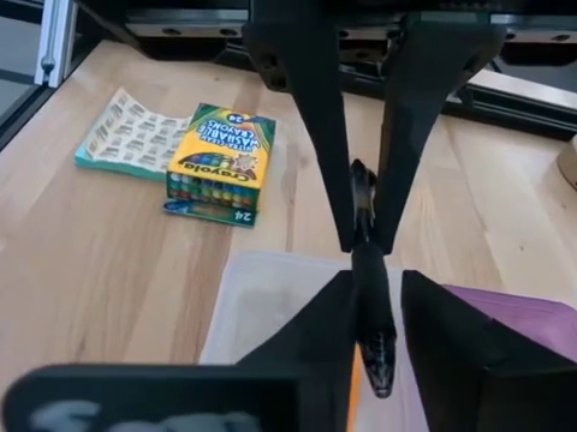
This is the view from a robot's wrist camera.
Moving the pale pack which way, left or right, would make it less off-centre in the picture?
a) right
b) left
a
If I flick the pale pack sideways toward whichever left-or-right border of the image is farthest, does it go left or right?
a) left
b) right
b
